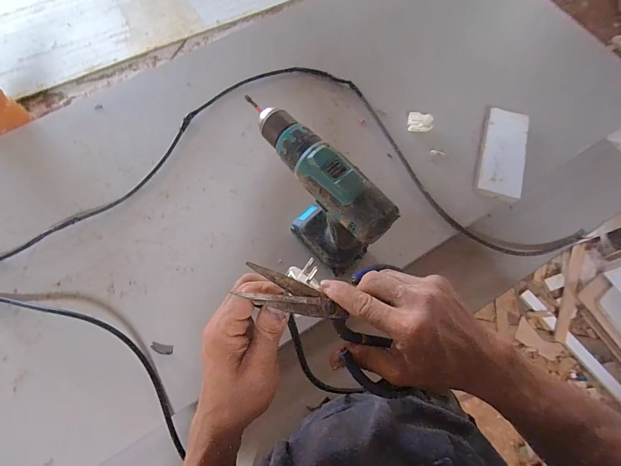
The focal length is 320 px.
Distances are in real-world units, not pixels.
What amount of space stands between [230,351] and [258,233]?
0.986 ft

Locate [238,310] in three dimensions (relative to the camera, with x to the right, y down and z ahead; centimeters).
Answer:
(-5.9, 6.3, 26.2)

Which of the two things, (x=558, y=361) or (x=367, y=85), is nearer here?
(x=367, y=85)

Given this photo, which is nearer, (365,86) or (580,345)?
(365,86)

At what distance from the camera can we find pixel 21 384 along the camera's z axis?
18.25 inches

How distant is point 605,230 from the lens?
1370mm

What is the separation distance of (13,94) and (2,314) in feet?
1.539

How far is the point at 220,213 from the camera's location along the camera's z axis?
1.796ft

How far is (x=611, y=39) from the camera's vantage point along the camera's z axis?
1754 millimetres

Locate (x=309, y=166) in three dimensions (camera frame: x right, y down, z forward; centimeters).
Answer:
(-0.1, -6.8, 32.3)

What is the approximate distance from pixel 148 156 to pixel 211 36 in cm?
35.6

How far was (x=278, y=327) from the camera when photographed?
0.864 feet

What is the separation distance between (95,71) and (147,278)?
1.707 ft

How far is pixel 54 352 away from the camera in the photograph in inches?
18.78

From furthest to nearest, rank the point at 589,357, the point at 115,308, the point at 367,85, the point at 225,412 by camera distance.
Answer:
the point at 589,357 → the point at 367,85 → the point at 115,308 → the point at 225,412

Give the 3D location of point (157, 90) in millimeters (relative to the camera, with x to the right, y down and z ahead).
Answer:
(-299, -277, 620)

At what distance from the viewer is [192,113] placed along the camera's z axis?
23.39 inches

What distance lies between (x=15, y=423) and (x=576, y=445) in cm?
69.0

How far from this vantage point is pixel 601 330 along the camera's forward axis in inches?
47.53

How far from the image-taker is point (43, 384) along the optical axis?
18.27 inches

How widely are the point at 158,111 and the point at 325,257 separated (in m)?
0.435

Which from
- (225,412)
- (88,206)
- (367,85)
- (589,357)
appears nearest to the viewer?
(225,412)
